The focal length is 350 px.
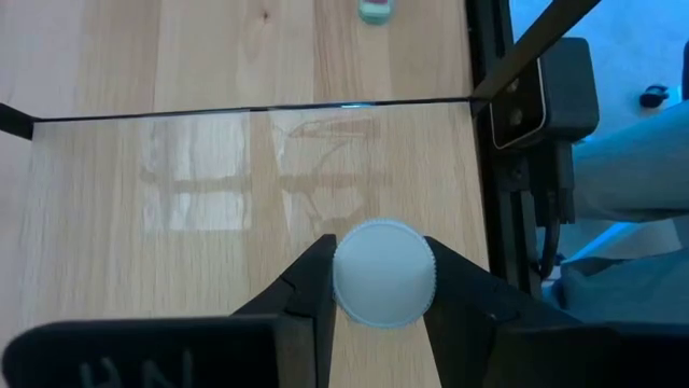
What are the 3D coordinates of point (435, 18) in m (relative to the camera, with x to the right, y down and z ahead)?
(0.057, -0.116, 0.226)

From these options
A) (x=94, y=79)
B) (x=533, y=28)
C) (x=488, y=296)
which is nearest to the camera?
(x=488, y=296)

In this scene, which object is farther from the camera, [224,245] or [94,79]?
[94,79]

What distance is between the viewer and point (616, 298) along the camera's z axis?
1.594 ft

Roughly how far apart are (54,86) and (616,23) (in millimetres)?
1498

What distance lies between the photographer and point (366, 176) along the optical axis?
0.513 ft

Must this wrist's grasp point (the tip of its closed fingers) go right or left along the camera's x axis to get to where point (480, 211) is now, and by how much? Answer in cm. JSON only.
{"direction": "right", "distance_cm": 4.9}

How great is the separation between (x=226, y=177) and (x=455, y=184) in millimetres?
102

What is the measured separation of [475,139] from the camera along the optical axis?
162mm

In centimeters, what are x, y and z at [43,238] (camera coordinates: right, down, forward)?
(-13.1, 1.8, 14.9)

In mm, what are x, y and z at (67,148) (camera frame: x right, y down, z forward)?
(-126, -22, 155)

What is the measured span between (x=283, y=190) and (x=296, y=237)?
0.022m

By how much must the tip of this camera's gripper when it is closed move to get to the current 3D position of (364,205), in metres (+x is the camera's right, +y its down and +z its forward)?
(-0.003, -0.016, 0.044)

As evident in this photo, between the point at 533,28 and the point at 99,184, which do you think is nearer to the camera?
the point at 533,28

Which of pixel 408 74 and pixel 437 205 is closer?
pixel 437 205

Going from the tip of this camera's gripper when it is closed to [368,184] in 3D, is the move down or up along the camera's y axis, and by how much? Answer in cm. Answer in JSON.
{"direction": "up", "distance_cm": 2.5}

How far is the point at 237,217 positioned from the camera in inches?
5.97

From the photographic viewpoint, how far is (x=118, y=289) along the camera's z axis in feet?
0.478

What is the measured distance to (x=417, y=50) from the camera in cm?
22.1

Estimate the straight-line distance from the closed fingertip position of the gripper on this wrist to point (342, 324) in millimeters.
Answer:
51

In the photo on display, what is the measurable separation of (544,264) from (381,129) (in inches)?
4.46

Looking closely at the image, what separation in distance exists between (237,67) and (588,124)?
19.1 centimetres

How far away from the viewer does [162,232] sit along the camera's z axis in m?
0.150

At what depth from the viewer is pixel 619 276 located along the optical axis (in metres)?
0.500

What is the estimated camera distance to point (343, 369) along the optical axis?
5.60 inches

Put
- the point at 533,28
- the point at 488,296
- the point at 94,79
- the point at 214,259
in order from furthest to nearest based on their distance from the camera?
1. the point at 94,79
2. the point at 214,259
3. the point at 533,28
4. the point at 488,296

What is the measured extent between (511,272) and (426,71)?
5.08 inches
